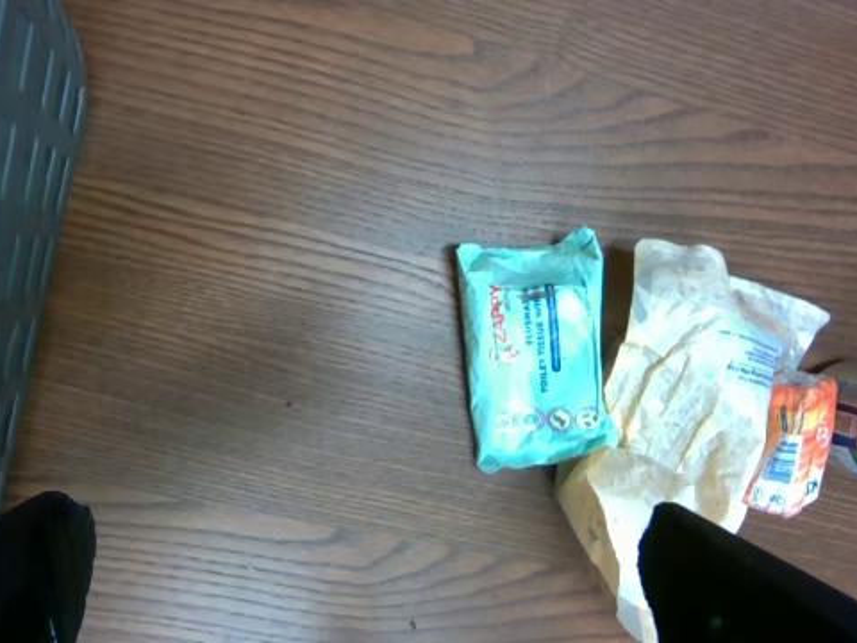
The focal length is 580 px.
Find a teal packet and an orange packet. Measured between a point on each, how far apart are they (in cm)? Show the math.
Teal packet: at (531, 286), depth ≈ 30.6 cm
Orange packet: at (806, 393), depth ≈ 30.7 cm
Gap across the image ≈ 15.9 cm
Depth gap = 30.7 − 30.6 = 0.1 cm
Straight-line distance = √(gap across the image² + depth gap²) = √(15.9² + 0.1²) = 15.9 cm
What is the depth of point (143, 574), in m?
0.322
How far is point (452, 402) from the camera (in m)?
0.334
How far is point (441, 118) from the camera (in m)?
0.318
